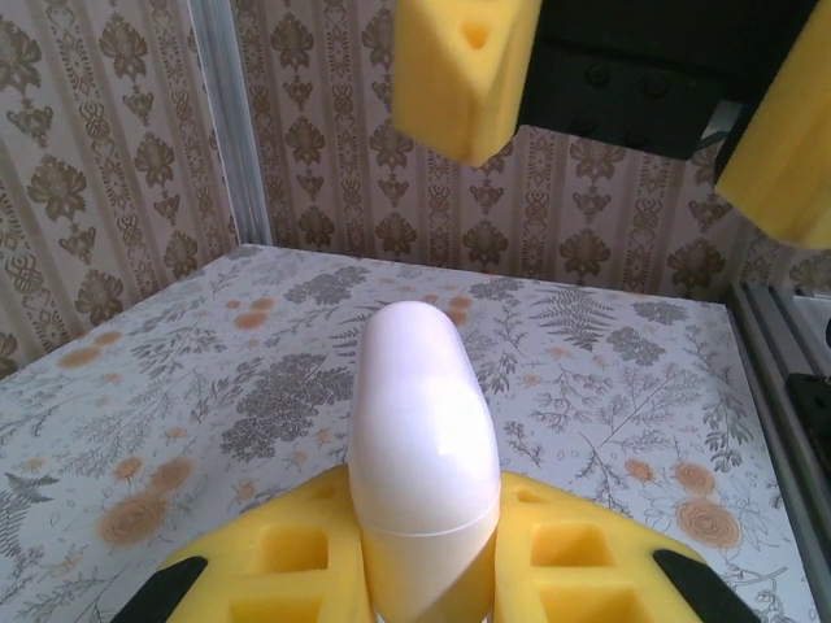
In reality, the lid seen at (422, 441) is 1.9 centimeters wide.
